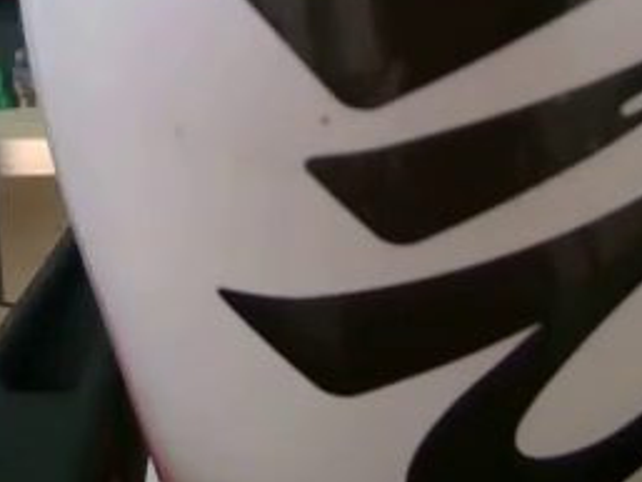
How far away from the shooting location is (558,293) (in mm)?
64

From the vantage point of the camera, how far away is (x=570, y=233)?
61 millimetres

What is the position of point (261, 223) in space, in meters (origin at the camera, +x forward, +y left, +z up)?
(0.062, 0.004, 0.001)

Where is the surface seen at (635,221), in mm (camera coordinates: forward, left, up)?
(61, -24, 2)

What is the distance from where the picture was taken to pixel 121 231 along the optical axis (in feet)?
0.225

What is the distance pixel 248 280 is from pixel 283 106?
1.6 cm

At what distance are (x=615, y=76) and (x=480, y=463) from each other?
0.036 meters

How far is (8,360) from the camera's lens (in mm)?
86

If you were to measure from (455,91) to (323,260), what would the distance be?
17 mm

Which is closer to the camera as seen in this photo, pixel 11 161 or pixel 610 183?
pixel 610 183

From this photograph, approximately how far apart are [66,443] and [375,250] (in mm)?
36

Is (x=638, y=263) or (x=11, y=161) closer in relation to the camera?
(x=638, y=263)

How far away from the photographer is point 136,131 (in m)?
0.061

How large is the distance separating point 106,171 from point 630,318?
44mm

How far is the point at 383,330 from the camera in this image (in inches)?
2.58

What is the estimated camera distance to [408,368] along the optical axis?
67 millimetres

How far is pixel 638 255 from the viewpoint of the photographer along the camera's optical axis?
6.3 cm

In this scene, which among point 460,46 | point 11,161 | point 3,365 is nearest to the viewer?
point 460,46

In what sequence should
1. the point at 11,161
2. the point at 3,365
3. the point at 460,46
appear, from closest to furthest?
the point at 460,46
the point at 3,365
the point at 11,161

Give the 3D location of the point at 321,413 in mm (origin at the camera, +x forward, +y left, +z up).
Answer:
(71, 0, -15)

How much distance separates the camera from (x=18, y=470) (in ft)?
0.244

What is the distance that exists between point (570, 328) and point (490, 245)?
1.1 centimetres
